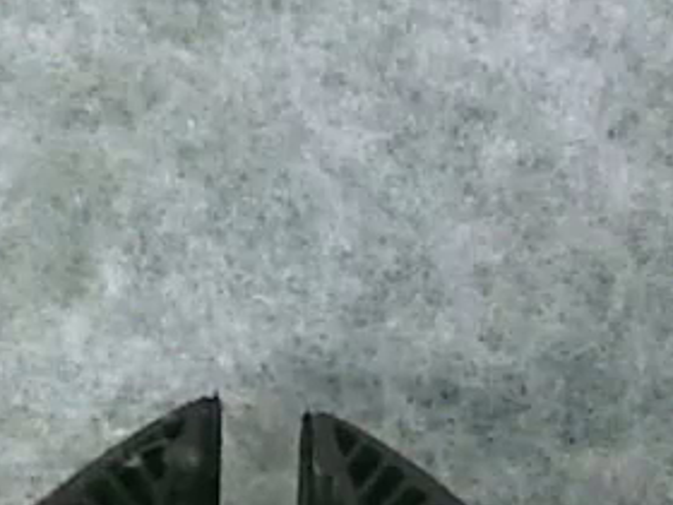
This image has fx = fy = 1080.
- Is pixel (227, 364) less than 2 inches away from where the picture was taken?
= no
- From where this photo was taken, how far away is pixel (121, 352)? Use inches. Digits only.
= 5.5
- camera to pixel (647, 405) distance pls
Use inches. Digits only.
= 5.5
- the depth at pixel (520, 265)? Use inches. Digits only.
= 5.6
- How far back from the lens is pixel (376, 174)? Use inches. Digits only.
= 5.7
- I want to know how far pixel (198, 359) is from the camera. Use inches. Digits only.
= 5.5
- How far away does pixel (102, 234) sit from the point where this was shot? Use inches. Digits only.
= 5.6
